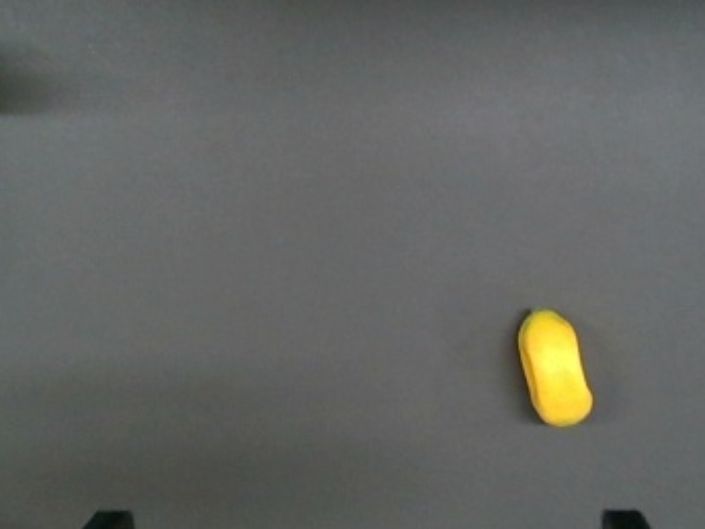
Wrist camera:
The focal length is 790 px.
**how far away is the spot at 478,232 from the camera in this shot
Give it in metres.**
Roughly 0.590 metres from the viewpoint.

**Could you estimate how far the spot at 54,345 is from the camera, in metres?**
0.620 metres.

**Would the spot at 376,35 be more than 1 metre from the camera in this shot? (Y/N)**
N

**How far is the spot at 406,452 from me, looking through this camera, in metres?**
That's 0.615 metres.

**What is the true 3D distance from the spot at 406,452 to the spot at 376,35, in metres?**
I get 0.317 metres.

**What's the camera's distance to the spot at 458,19, in metres?**
0.571 metres from the camera.

